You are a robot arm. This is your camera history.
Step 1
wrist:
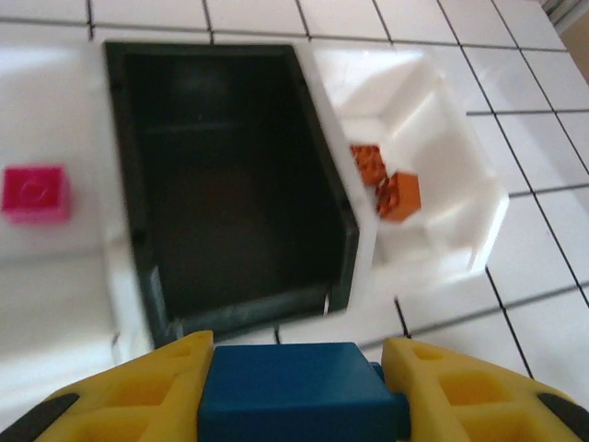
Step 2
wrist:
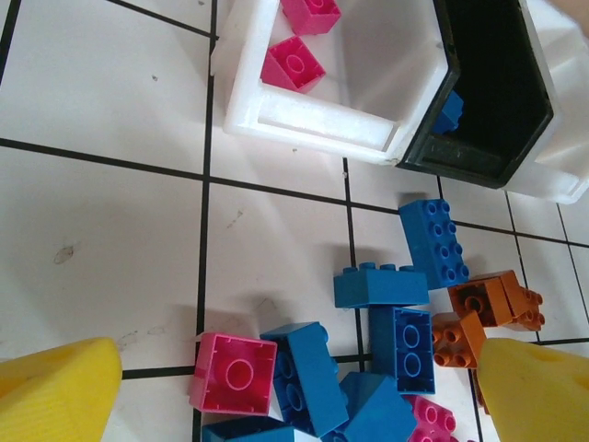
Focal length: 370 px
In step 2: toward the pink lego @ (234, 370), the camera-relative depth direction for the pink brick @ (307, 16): closer
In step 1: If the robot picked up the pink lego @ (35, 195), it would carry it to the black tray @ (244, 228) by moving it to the right in the frame.
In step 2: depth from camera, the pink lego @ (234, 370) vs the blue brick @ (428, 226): closer
